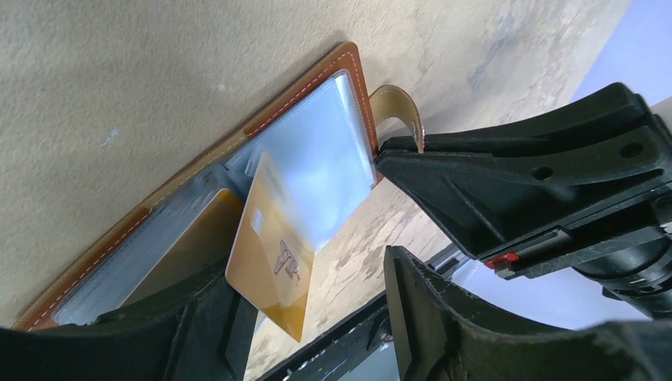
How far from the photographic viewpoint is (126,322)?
65 mm

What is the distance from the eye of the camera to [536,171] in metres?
0.157

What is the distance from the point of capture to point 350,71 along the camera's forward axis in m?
0.149

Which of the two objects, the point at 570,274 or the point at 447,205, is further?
the point at 570,274

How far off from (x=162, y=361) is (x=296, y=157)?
0.340 feet

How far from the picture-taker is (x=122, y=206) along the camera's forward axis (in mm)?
116

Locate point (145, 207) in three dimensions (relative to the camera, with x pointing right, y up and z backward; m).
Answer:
(-0.071, -0.005, -0.122)

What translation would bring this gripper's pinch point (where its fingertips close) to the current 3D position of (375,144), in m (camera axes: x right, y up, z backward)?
(0.027, 0.051, -0.043)

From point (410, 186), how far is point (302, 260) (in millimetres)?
74

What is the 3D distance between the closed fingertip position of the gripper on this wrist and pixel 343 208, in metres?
0.054

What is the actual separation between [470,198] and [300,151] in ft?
0.309

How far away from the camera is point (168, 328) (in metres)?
0.066

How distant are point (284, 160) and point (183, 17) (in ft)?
0.225

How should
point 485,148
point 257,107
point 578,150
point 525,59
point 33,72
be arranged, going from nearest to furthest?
point 33,72 < point 257,107 < point 578,150 < point 485,148 < point 525,59

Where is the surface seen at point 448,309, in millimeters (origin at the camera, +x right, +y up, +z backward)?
(25, -27, -78)

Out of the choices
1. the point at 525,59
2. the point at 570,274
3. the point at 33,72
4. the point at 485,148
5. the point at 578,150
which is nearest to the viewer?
the point at 33,72

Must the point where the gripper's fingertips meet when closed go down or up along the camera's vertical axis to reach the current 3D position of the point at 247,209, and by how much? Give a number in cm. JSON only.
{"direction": "up", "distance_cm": 1.8}

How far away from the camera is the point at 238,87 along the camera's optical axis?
0.121m

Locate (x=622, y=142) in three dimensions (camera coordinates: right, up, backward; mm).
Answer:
(119, 22, -143)

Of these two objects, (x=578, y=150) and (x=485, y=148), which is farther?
(x=485, y=148)

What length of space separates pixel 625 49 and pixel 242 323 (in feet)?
2.040

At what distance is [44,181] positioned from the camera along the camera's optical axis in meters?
0.095

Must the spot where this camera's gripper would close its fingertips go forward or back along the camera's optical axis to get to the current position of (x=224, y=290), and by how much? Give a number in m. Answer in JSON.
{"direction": "back", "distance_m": 0.051}

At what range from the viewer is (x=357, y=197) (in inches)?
8.06

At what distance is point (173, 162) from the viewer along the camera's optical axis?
12.0 cm

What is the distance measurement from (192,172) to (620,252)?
207 millimetres
